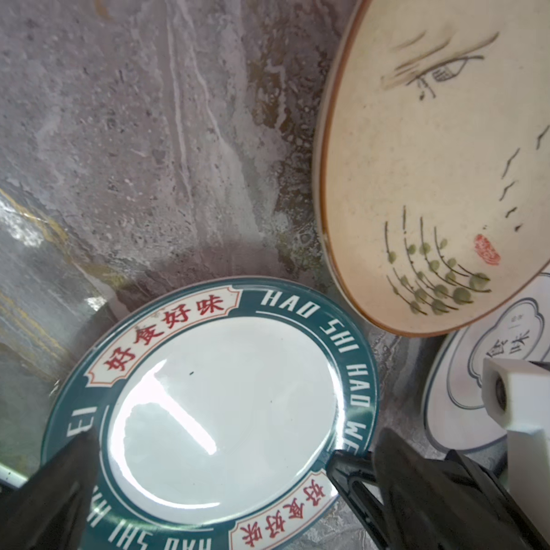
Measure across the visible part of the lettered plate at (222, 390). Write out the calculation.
Physical size ≈ 17.8 cm
Edges: (51, 413), (376, 413)
Apparent size = 376 - 51 = 325 px
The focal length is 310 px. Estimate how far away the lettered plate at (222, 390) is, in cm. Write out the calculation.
Distance = focal length * physical size / apparent size = 310 * 17.8 / 325 = 17.0 cm
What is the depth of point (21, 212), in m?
0.117
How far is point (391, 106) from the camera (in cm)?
14.0
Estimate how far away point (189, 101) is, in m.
0.121
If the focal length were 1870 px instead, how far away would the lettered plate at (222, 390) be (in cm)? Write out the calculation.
Distance = focal length * physical size / apparent size = 1870 * 17.8 / 325 = 102.4 cm
